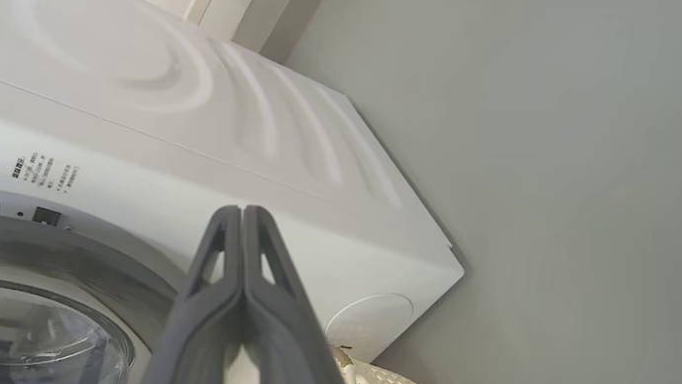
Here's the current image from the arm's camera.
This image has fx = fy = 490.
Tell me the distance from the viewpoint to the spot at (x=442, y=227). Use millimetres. about 691 mm
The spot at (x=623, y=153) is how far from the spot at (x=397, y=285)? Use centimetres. about 25.6 cm
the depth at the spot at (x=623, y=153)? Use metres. about 0.543 m
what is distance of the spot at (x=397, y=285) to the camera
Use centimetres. about 56.9 cm
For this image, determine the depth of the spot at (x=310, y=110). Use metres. about 0.757 m
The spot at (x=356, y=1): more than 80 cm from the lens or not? yes
